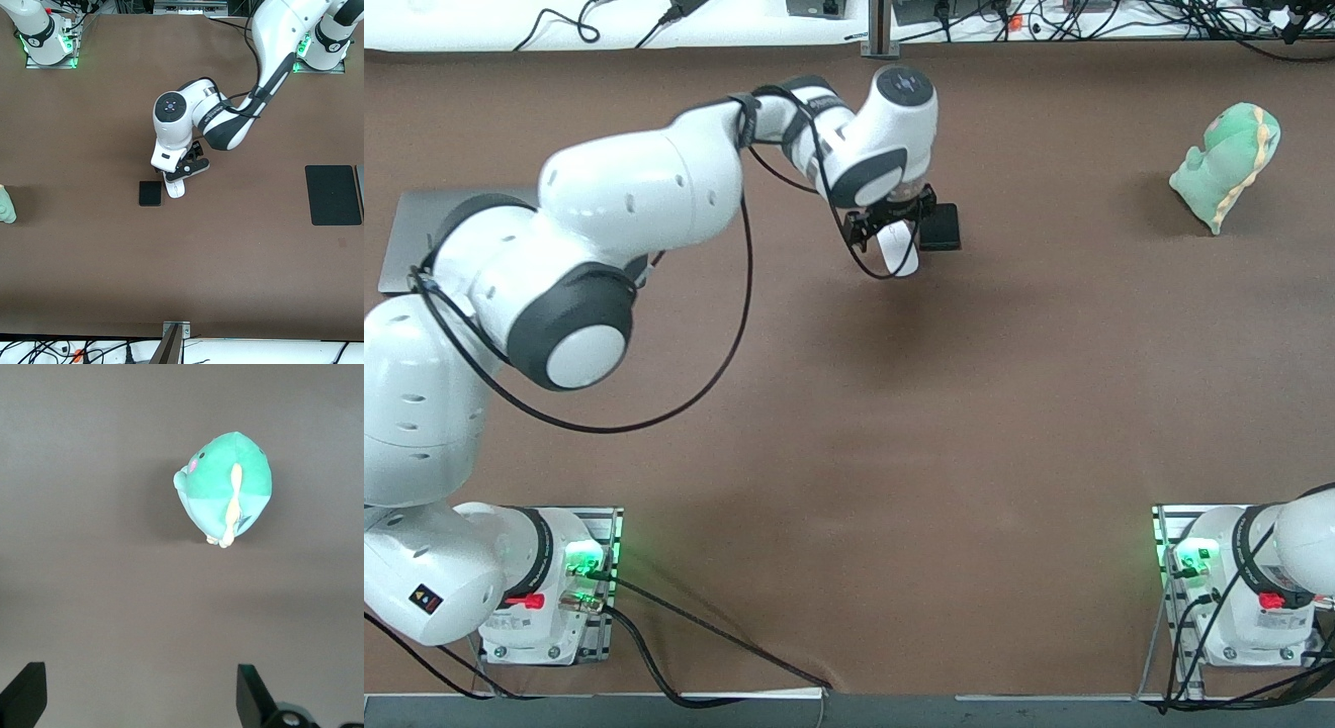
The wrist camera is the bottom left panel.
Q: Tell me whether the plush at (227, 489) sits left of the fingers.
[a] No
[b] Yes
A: a
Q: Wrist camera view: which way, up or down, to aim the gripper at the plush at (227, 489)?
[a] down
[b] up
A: b
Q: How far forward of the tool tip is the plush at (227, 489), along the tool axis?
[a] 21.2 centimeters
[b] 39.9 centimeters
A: a
